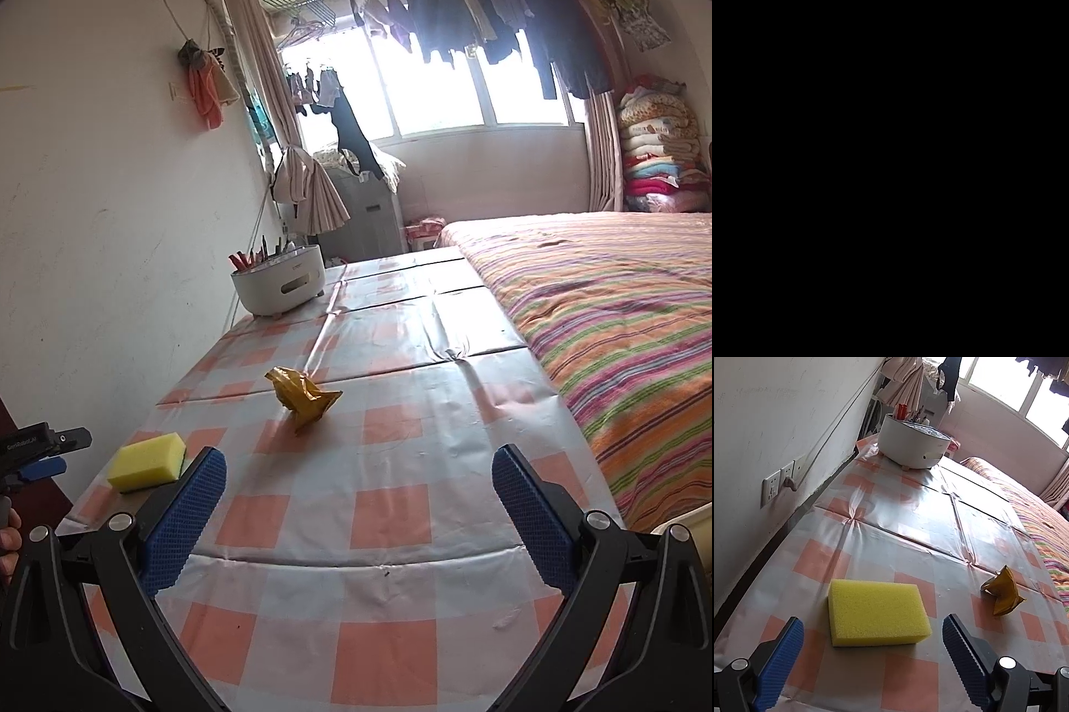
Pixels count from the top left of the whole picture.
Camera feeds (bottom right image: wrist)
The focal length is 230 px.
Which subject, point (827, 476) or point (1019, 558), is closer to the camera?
point (1019, 558)

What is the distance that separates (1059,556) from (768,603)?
0.814 meters

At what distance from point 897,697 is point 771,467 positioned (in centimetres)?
59.3

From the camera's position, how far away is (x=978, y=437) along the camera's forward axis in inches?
92.51

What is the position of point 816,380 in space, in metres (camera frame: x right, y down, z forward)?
(-0.208, -0.470, 0.542)

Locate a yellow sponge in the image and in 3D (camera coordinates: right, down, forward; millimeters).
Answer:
(876, 611), at (-12, 66, 188)

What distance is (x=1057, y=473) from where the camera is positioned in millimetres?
2362

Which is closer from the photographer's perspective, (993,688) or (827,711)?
(993,688)

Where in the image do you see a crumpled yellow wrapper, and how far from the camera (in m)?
[1003,596], 0.290 m

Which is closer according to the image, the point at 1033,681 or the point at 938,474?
the point at 1033,681

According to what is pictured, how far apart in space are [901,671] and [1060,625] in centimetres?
37.1

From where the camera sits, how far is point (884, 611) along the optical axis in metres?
0.191

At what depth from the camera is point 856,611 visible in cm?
17.9

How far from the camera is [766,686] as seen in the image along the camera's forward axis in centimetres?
5.9

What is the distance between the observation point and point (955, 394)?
1.543 meters

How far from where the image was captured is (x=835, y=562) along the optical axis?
0.254 m

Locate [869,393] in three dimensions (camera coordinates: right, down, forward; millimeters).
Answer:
(-117, -906, 1245)

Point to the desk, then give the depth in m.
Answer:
[911, 685], 0.171 m

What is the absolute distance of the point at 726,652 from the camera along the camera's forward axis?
0.417 ft

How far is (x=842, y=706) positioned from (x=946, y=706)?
0.098 metres
